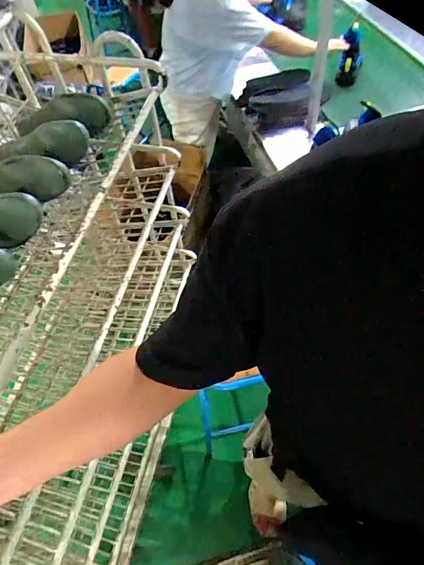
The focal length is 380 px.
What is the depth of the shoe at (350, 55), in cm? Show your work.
Edges: (357, 21), (345, 87)
Physical span parallel to the image plane ≈ 26.0 cm
Span in pixels = √((357 - 345)² + (87 - 21)²) = 67 px
Distance = focal length · physical span / span in pixels = 380 · 26.0 / 67 = 147.5 cm
